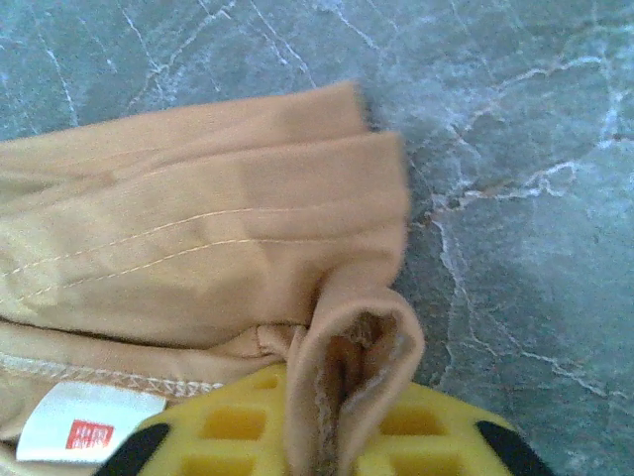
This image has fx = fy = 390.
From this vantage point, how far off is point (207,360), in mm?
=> Roughly 94 mm.
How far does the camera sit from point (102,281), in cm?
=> Roughly 9.6 cm.
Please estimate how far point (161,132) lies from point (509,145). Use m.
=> Roughly 0.079 m.
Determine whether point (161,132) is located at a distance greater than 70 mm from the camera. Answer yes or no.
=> Yes.
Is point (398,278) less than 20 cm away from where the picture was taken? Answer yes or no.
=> Yes.
